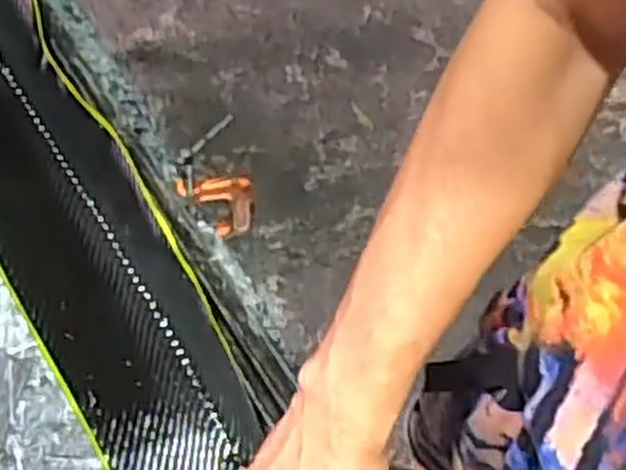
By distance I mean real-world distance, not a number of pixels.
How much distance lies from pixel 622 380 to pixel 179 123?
143.5 centimetres

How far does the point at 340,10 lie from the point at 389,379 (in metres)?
1.495

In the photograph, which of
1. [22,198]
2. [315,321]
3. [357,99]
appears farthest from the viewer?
[357,99]

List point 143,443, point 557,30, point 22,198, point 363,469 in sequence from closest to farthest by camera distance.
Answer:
point 557,30 < point 363,469 < point 143,443 < point 22,198

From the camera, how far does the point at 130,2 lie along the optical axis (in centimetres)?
184.6

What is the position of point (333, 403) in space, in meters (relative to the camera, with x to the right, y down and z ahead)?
(0.010, 0.083, 0.417)

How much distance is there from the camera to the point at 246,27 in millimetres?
1780

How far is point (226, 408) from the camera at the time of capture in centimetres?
58.7

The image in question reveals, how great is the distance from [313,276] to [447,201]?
1123 millimetres

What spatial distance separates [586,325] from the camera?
1.222ft

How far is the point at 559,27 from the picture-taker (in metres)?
0.365

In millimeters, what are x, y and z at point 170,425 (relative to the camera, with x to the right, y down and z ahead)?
(-98, 131, 574)

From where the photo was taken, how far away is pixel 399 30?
69.90 inches

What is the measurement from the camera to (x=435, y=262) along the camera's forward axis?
398 mm

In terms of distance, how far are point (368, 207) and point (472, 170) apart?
3.823 feet

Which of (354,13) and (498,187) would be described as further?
(354,13)

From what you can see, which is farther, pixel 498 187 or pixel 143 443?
pixel 143 443

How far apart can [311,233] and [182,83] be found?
17.61 inches

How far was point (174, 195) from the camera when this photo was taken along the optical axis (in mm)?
641

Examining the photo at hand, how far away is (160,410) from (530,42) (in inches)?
13.88

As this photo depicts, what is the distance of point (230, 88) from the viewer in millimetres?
1743

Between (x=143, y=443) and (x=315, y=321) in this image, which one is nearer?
(x=143, y=443)

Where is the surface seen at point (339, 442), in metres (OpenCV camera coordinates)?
(0.013, 0.102, 0.412)
